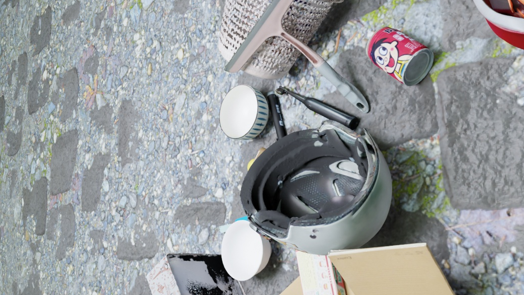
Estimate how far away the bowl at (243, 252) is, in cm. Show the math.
Edge pixels: (226, 229), (264, 267)
True size across the view ≈ 11.0 cm
Size in the image = √((264 − 226)² + (267 − 229)²) = 54 px
Focal length ≈ 460 px
Depth = focal length × true size ÷ size in the image = 460 × 11.0 ÷ 54 = 93.7 cm
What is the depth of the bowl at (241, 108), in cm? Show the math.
Edge pixels: (244, 84), (244, 139)
True size across the view ≈ 11.7 cm
Size in the image = 139 − 84 = 55 px
Depth = focal length × true size ÷ size in the image = 460 × 11.7 ÷ 55 = 97.9 cm
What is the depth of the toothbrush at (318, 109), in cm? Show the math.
Edge pixels: (277, 88), (358, 125)
True size across the view ≈ 17.1 cm
Size in the image = √((358 − 277)² + (125 − 88)²) = 89 px
Depth = focal length × true size ÷ size in the image = 460 × 17.1 ÷ 89 = 88.4 cm
